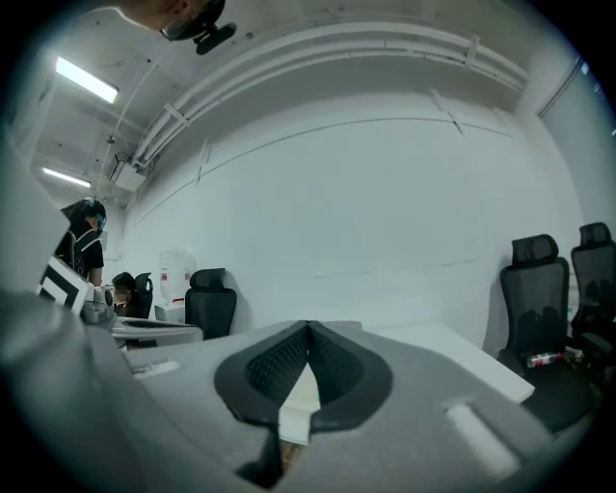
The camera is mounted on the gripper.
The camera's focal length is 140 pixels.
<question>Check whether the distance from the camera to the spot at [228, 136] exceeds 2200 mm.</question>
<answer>no</answer>
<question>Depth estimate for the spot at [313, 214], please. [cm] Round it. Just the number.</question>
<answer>86</answer>
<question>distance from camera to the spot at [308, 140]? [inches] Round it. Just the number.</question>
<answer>38</answer>
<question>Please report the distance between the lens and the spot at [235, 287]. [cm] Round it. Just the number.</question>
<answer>96</answer>
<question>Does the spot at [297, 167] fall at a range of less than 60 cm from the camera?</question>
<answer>no</answer>
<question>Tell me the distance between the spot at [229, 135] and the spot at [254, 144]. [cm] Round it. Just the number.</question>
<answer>55</answer>
